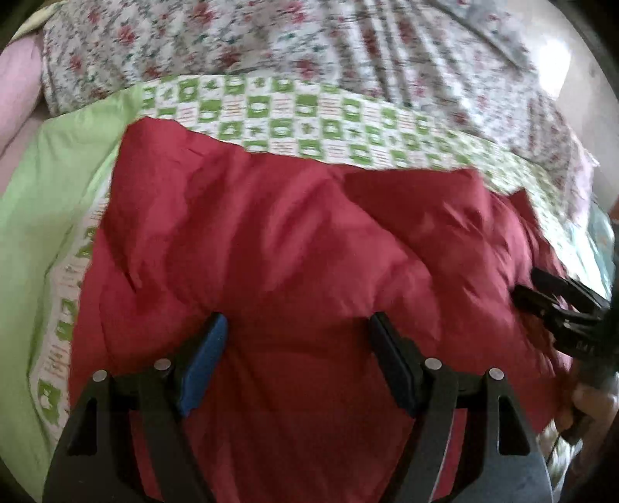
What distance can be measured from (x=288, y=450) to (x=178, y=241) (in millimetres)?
114

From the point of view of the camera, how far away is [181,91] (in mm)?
298

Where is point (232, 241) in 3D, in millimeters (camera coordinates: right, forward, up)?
(-33, 119, 6)

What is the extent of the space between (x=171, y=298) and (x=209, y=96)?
35.9cm

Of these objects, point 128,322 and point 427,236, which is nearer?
point 128,322

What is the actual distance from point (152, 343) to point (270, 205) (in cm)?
9.4

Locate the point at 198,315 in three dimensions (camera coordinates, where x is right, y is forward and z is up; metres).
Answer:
(-0.047, 0.103, -0.030)

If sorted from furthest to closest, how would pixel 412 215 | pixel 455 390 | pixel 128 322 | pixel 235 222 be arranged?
pixel 412 215, pixel 235 222, pixel 128 322, pixel 455 390

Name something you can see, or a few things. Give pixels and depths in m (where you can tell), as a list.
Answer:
- plain green sheet (50, 185)
- red padded jacket (293, 247): 0.120 m
- green-and-white checked bedspread (302, 112): 0.346 m

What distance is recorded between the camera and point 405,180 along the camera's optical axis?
0.524ft

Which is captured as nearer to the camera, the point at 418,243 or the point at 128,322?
the point at 128,322

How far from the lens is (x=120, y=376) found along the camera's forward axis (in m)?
0.06

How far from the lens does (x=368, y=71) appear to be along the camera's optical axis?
323mm

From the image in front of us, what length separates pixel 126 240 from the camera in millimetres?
107

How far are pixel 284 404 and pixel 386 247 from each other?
0.10 metres

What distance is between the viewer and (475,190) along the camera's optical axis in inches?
5.88

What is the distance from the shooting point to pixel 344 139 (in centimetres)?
34.6

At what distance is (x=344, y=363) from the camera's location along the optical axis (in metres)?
0.10
